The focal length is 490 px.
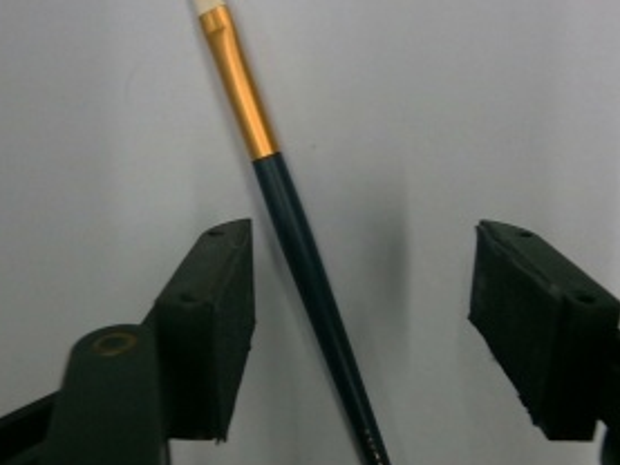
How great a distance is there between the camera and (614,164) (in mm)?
128

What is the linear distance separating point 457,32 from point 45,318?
122mm

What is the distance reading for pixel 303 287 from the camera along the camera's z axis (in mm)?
116

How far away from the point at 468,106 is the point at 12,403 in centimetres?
13.3

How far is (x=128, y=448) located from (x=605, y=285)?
5.05 inches

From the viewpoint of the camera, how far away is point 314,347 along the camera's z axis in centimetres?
12.3

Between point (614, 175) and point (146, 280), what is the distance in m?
0.12

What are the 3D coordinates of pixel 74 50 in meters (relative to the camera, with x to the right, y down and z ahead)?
(-0.053, -0.042, 0.111)

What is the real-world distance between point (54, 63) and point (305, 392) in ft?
0.32

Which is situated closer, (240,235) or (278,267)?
(240,235)

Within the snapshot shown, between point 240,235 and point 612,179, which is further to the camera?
point 612,179

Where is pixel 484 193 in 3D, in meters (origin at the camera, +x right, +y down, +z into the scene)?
(0.045, -0.010, 0.125)

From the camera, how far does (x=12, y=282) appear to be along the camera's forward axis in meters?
0.11

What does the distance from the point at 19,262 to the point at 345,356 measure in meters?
0.08

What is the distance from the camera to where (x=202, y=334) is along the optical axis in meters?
0.07

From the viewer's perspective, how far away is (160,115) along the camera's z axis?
4.50 inches

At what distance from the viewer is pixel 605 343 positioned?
6.9 cm

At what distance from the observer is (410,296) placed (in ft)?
0.41

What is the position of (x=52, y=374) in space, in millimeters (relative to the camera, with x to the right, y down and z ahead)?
(-61, 34, 117)

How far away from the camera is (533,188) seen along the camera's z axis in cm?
12.6
